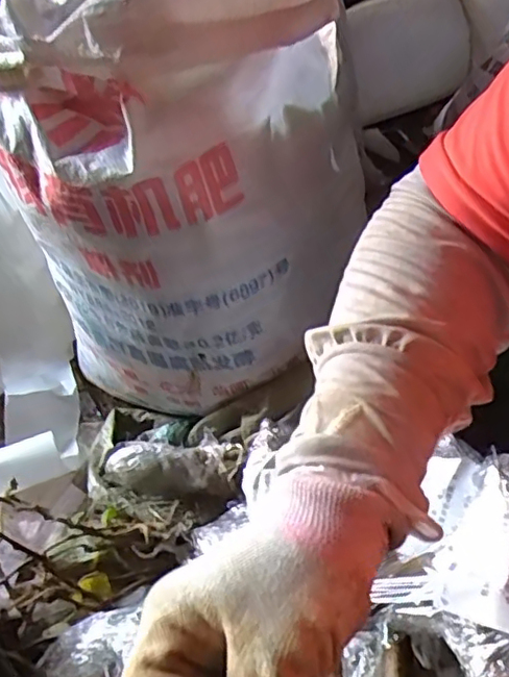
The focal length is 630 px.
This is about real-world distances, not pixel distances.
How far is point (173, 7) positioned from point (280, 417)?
0.33m

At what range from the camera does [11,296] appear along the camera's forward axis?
756 mm

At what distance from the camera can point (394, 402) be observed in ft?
0.89

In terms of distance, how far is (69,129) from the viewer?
0.42m

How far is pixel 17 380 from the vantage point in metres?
0.72

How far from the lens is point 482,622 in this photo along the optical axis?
1.097 feet

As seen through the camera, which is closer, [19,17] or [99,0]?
[99,0]

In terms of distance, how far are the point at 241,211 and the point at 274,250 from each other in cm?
4.8

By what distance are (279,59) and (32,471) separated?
448 millimetres

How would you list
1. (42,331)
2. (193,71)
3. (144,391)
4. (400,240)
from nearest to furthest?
1. (400,240)
2. (193,71)
3. (144,391)
4. (42,331)

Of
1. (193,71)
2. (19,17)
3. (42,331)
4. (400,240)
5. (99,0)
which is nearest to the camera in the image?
(400,240)

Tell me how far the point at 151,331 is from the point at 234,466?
14.8 cm

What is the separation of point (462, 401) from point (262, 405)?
285mm

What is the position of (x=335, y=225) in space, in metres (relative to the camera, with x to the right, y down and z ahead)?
(0.068, -0.095, 0.521)

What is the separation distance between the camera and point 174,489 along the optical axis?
0.59 metres

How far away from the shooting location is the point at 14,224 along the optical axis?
73.5 centimetres

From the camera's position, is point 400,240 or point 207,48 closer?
point 400,240

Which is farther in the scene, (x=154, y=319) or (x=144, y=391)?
(x=144, y=391)

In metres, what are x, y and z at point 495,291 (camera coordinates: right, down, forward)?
(0.128, -0.025, 0.328)

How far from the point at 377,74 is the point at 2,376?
71.9 centimetres

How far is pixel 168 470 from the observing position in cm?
57.7

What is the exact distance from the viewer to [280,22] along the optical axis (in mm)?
408

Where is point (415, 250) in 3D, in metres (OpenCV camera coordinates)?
(0.082, -0.045, 0.315)
